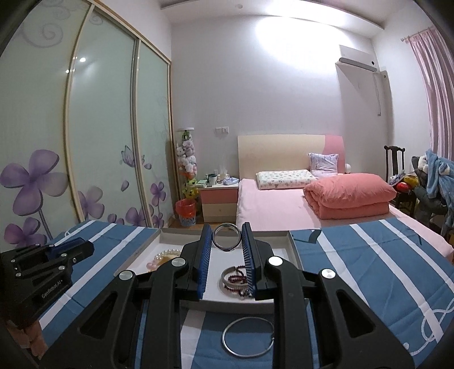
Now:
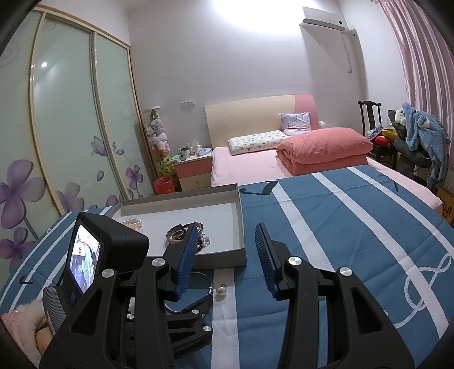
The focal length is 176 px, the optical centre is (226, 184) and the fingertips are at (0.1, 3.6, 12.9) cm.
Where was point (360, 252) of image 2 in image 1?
[391, 299]
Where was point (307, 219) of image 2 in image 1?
[350, 270]
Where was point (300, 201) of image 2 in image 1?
[343, 252]
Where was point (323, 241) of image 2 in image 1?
[364, 290]
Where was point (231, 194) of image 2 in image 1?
[281, 240]
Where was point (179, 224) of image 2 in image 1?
[232, 266]
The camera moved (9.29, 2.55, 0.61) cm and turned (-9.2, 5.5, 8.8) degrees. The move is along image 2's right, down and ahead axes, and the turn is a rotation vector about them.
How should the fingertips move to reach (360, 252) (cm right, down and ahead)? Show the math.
Same point in image 1: (391, 299)
Lens distortion: too large to triangulate
Depth: about 18.2 cm
Right of the camera: about 19.1 cm
Down from the camera: about 9.8 cm
Offset = (right, down, depth) - fingertips = (19.1, 9.8, 18.2) - (0.1, 3.6, 12.9) = (19.0, 6.2, 5.3) cm
Is that point where the fingertips would close? no
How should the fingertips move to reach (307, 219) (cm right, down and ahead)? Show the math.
Same point in image 1: (350, 270)
Lens distortion: too large to triangulate
Depth: about 28.3 cm
Right of the camera: about 14.2 cm
Down from the camera: about 6.3 cm
Offset = (right, down, depth) - fingertips = (14.2, 6.3, 28.3) - (0.1, 3.6, 12.9) = (14.1, 2.7, 15.4) cm
Is that point where the fingertips would close? no
